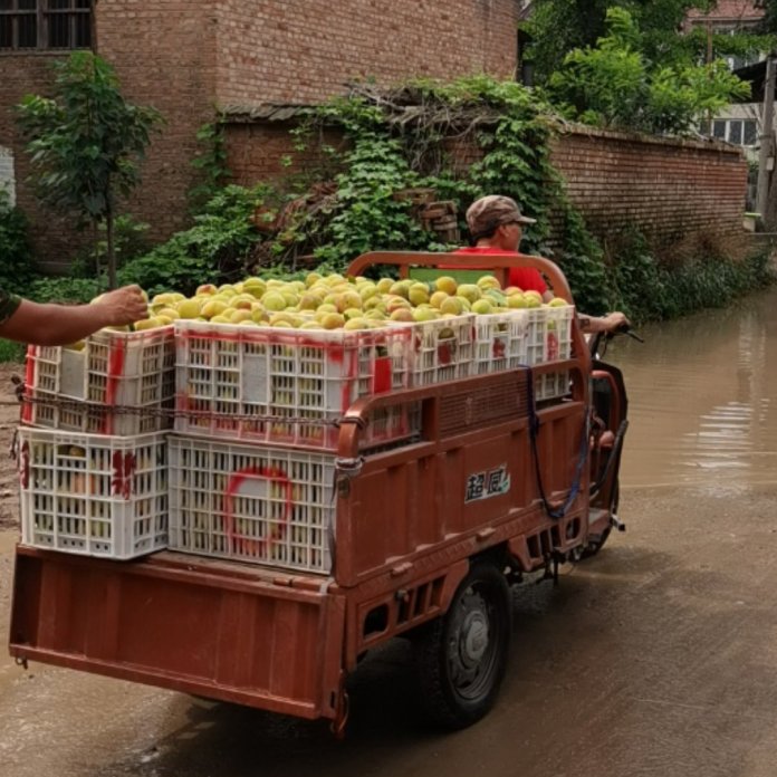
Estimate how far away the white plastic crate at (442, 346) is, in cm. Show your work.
Endpoints: (442, 319), (442, 383)
Physical span ≈ 23.2 cm
Span in pixels = 383 - 319 = 64 px
Focal length ≈ 1270 px
Distance from the camera = focal length · physical span / span in pixels = 1270 · 23.2 / 64 = 460.4 cm
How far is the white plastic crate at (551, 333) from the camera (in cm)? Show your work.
Endpoints: (554, 300), (553, 363)
Physical span ≈ 26.5 cm
Span in pixels = √((554 - 553)² + (363 - 300)²) = 63 px
Distance from the camera = focal length · physical span / span in pixels = 1270 · 26.5 / 63 = 534.2 cm
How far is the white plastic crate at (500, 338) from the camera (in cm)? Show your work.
Endpoints: (500, 313), (500, 371)
Physical span ≈ 22.9 cm
Span in pixels = 371 - 313 = 58 px
Distance from the camera = focal length · physical span / span in pixels = 1270 · 22.9 / 58 = 501.4 cm
